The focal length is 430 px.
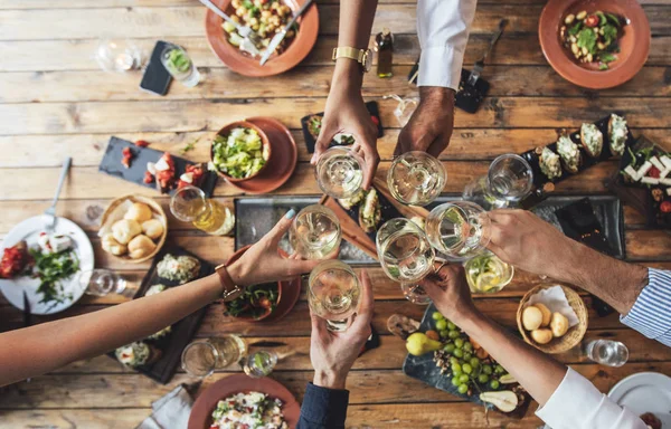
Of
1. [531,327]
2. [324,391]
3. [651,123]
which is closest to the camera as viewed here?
[324,391]

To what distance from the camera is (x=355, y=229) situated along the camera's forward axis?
7.16ft

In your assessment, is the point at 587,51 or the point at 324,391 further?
the point at 587,51

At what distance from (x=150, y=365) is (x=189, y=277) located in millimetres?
484

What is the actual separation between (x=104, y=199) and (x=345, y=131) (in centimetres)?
145

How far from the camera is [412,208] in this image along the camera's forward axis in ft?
6.97

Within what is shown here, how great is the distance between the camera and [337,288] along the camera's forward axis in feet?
5.64

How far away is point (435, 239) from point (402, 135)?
0.48 meters

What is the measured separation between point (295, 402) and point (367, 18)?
6.01 ft

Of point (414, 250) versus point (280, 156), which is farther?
point (280, 156)

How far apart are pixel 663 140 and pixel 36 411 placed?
3634 millimetres

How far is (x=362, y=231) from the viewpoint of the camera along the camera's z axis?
2.18 m

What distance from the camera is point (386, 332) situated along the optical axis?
2.19 metres

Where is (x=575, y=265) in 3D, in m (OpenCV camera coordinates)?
(0.98, 0.21, 1.74)

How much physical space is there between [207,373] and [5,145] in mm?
1763

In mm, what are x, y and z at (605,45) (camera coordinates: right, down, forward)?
(1434, -899, 2270)

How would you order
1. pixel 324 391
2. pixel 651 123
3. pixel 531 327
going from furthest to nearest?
pixel 651 123, pixel 531 327, pixel 324 391

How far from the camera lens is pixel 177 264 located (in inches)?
85.7

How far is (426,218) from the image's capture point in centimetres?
198

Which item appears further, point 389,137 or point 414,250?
point 389,137

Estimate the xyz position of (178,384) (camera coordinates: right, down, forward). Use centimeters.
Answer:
(-80, 87, 219)

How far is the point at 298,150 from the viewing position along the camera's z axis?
2348 millimetres

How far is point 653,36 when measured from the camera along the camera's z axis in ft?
7.90
